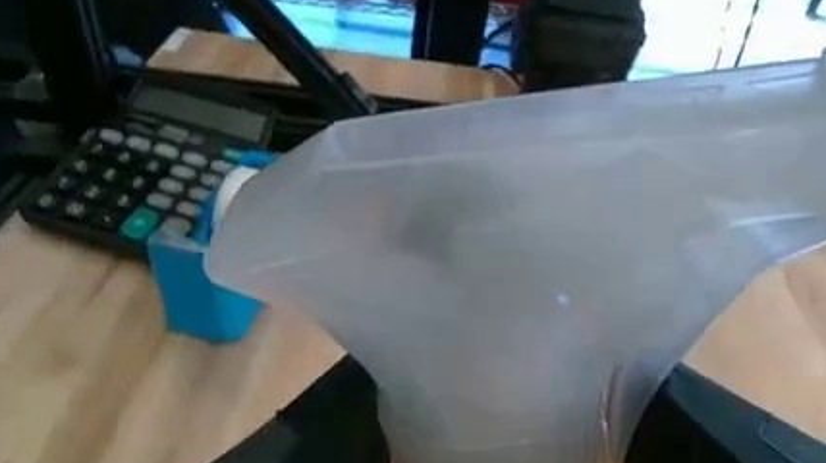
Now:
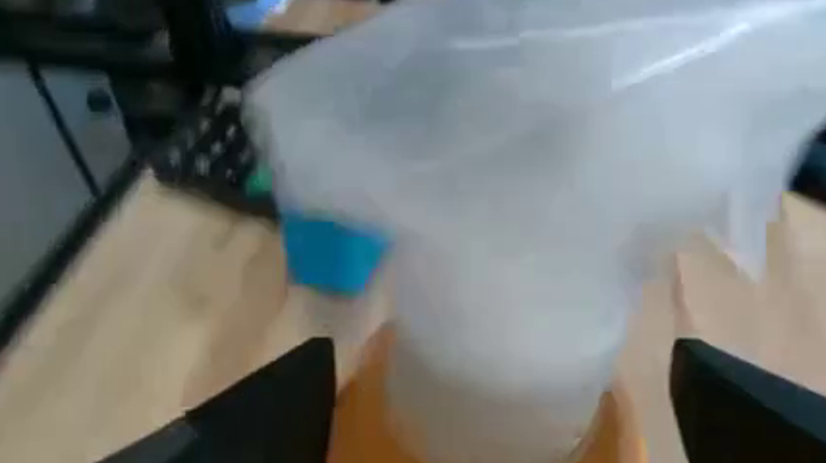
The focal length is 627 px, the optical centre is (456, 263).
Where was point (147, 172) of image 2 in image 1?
[16, 214]
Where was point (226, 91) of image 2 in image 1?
[105, 133]
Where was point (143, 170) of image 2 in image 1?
[12, 212]
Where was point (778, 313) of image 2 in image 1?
hidden
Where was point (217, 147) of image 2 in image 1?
[93, 191]
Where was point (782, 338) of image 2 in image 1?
hidden
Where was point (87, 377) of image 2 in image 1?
out of view
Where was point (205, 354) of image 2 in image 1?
[72, 403]
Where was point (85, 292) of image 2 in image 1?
out of view
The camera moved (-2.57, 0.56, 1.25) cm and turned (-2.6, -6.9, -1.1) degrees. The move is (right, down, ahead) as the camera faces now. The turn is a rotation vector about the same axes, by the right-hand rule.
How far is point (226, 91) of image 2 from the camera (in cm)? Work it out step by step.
In image 1: (105, 133)
Lens distortion: small
Corrected for the turn = (105, 133) rotated by (2.6, 6.9, 1.1) degrees = (198, 106)
Disparity in x = 198 - 226 = -28 px
Pixels from centre = 198 - 456 = -258 px
Depth = (focal length * move right - pixels from centre * move ahead) / disparity = (627 * (-2.57) - (-258) * 1.25) / (-28) = (-1611.39 - (-322.5)) / (-28) = -1288.89 / (-28) = 46.0 cm
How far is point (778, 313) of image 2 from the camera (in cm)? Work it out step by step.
In image 1: hidden, so can't triangulate
Estimated depth: about 37.9 cm
